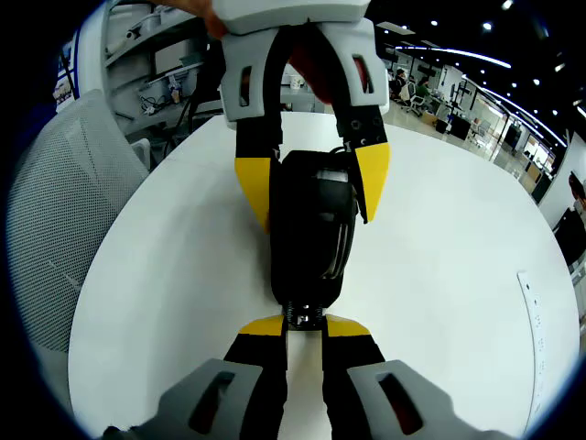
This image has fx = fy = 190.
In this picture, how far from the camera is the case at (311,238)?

95 millimetres

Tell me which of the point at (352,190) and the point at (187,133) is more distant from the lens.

The point at (187,133)

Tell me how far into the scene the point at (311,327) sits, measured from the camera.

111 millimetres

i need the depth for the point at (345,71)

79 millimetres

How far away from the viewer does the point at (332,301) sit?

111 millimetres

